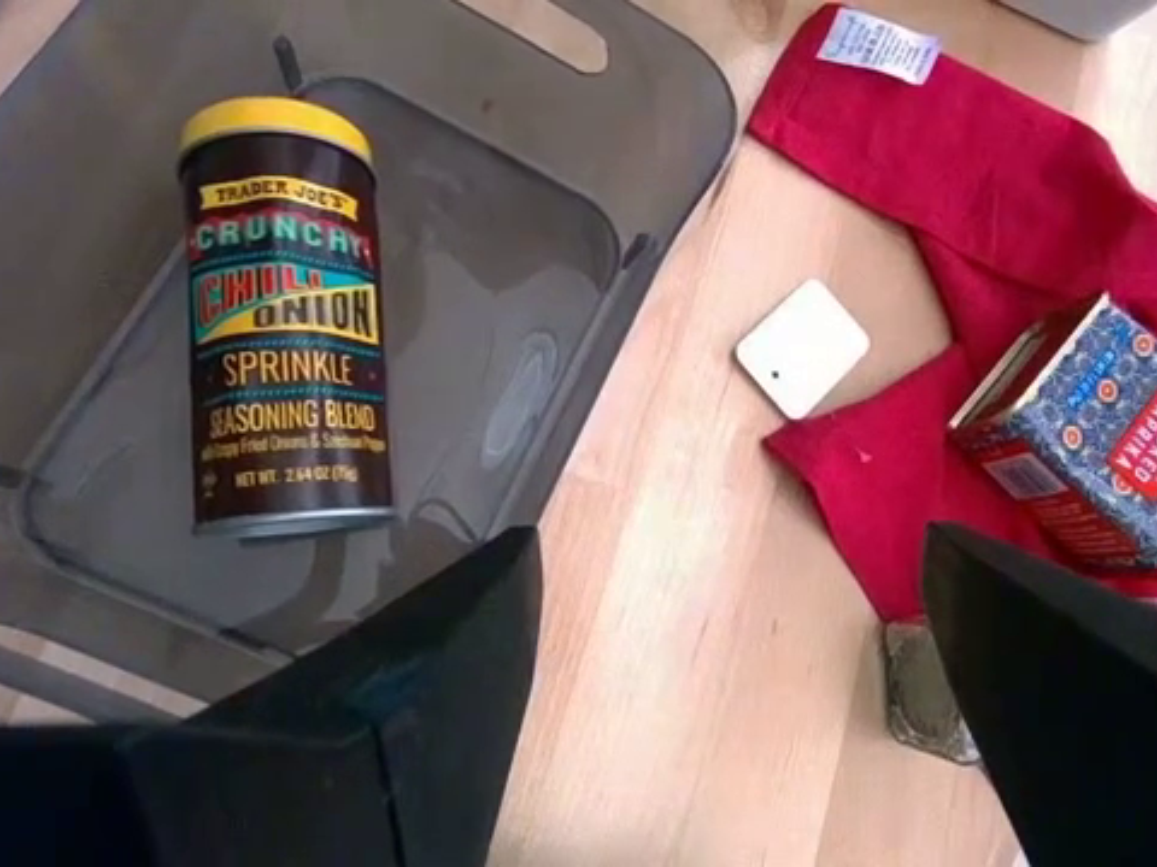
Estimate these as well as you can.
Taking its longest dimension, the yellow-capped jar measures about eleven centimetres.
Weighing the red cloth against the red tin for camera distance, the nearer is the red tin.
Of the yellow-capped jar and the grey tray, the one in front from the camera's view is the yellow-capped jar.
